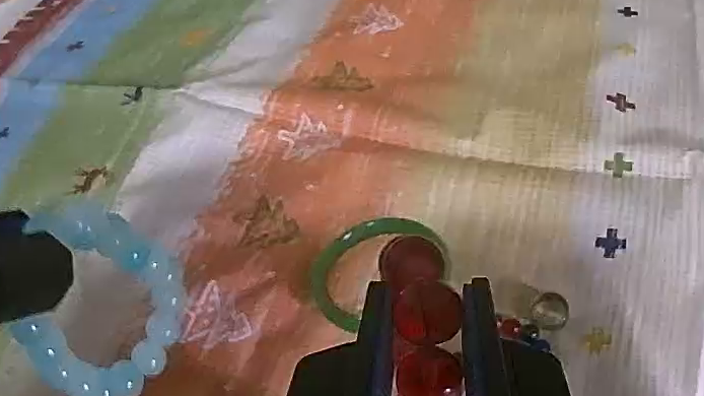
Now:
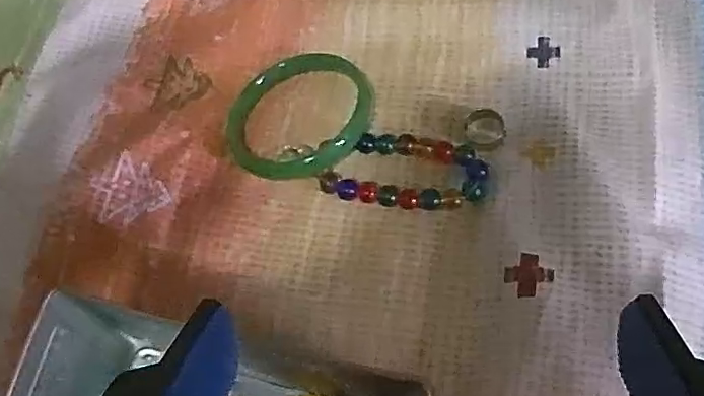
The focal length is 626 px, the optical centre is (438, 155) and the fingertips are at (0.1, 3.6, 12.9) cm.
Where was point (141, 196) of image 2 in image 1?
[224, 325]
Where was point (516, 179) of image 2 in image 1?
[574, 361]
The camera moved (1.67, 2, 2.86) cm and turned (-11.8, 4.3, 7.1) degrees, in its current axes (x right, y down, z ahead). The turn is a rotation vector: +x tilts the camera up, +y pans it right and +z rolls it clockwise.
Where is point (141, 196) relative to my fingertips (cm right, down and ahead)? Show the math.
Match in image 1: (224, 325)
Lens distortion: too large to triangulate
Depth by eye ≈ 27.6 cm
Right of the camera ≈ -14.2 cm
Down from the camera ≈ 2.0 cm
Offset = (right, down, depth) − fingertips = (-14.2, 2.0, 27.6) − (0.1, 3.6, 12.9) = (-14.3, -1.6, 14.7) cm
If I closed now, would that point be between the fingertips? no
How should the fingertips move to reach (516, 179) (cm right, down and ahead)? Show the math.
Match in image 1: (574, 361)
Lens distortion: too large to triangulate
Depth by eye ≈ 26.7 cm
Right of the camera = (x − centre x) × depth / focal length = (516 − 438) × 26.7 / 626 = 3.3 cm
Down from the camera = (y − centre y) × depth / focal length = (179 − 155) × 26.7 / 626 = 1.0 cm
Offset = (right, down, depth) − fingertips = (3.3, 1.0, 26.7) − (0.1, 3.6, 12.9) = (3.2, -2.6, 13.8) cm
If I closed now, would that point be between the fingertips? no
